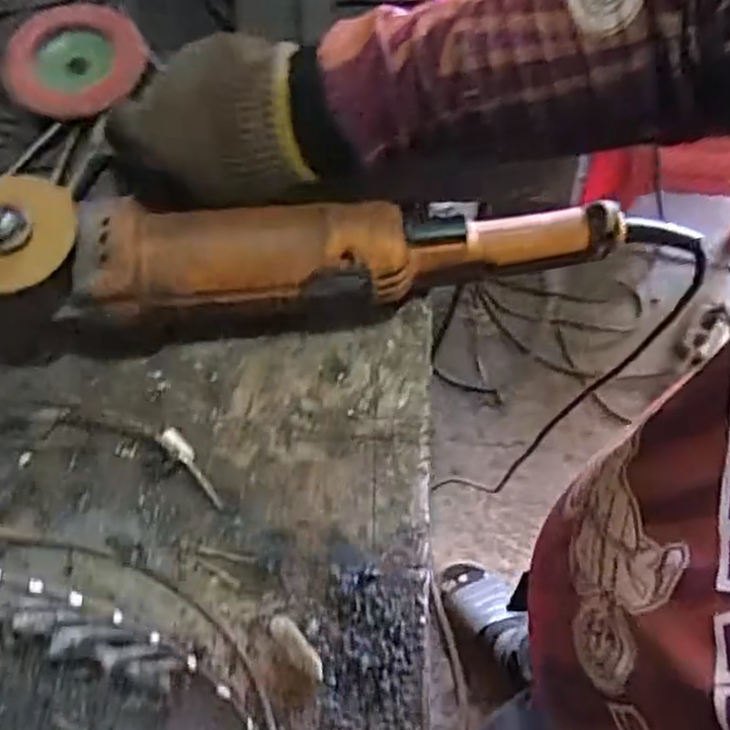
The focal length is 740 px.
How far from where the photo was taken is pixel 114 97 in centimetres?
49.3

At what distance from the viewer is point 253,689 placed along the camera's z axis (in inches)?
14.84

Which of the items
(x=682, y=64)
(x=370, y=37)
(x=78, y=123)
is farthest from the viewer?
(x=78, y=123)

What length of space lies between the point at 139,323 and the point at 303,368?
0.10 metres

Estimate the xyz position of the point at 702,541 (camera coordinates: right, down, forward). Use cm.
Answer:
(12.6, 6.7, 27.9)

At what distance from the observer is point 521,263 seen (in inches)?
17.87

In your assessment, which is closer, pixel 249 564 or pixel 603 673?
pixel 603 673

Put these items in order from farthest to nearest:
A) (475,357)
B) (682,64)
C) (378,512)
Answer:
(475,357) > (378,512) > (682,64)

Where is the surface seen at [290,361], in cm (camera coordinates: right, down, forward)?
(-4.7, -0.2, 46.0)

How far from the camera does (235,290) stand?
0.42m

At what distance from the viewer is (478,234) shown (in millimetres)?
438

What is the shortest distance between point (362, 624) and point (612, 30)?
1.023 feet

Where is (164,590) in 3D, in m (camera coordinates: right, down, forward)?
(-0.112, 0.126, 0.399)

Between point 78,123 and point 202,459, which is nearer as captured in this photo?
point 202,459

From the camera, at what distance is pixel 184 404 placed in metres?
0.45

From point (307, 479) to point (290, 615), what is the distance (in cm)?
7.7

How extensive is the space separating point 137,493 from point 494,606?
0.90 metres

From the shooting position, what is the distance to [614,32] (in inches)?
13.35

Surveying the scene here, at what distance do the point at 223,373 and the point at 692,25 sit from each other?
30.2cm

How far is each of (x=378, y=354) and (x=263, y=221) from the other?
10.7 cm

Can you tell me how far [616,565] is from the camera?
30.9 centimetres

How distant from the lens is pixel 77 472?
0.43m
